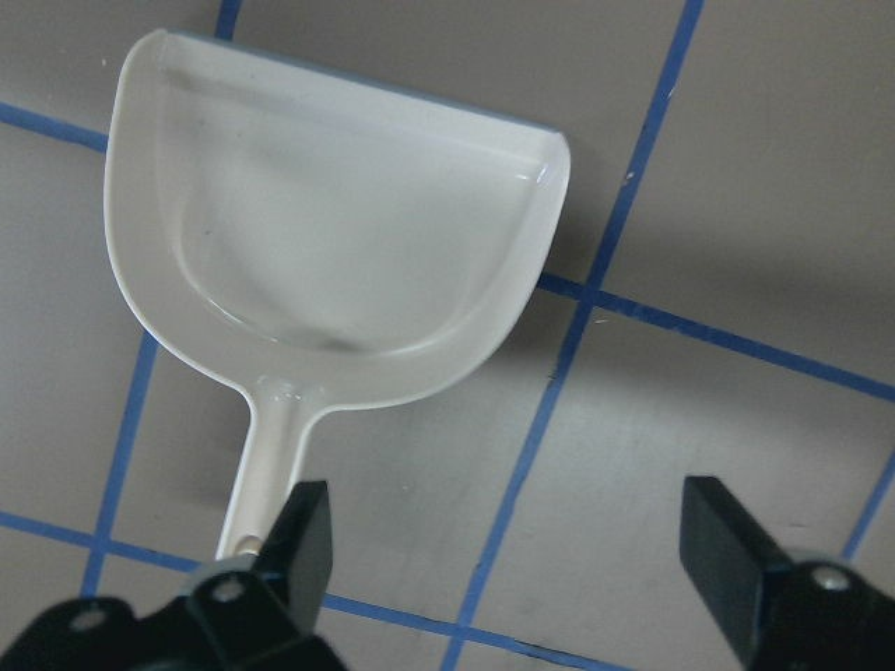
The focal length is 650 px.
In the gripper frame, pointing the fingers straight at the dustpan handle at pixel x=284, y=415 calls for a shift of 4.1 in left and 1.5 in down.
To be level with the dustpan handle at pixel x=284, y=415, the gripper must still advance 6.6 in.
